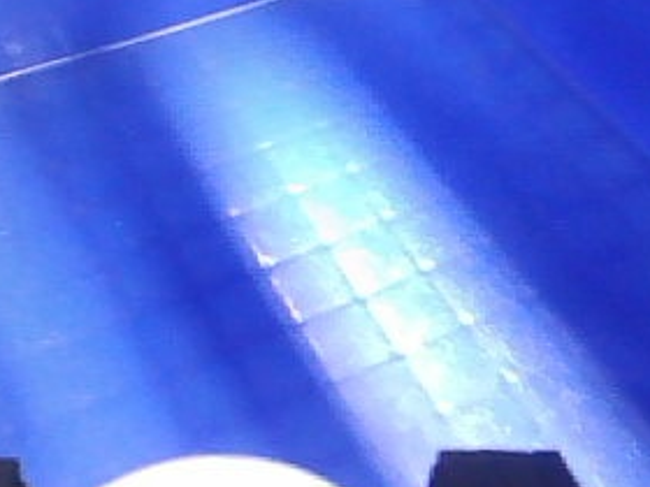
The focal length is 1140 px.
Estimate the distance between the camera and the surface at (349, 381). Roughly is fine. around 12 in
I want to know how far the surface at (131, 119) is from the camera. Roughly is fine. around 14 in
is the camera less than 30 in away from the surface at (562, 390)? yes
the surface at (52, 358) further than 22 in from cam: no
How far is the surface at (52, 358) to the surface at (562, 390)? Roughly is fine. around 5 in
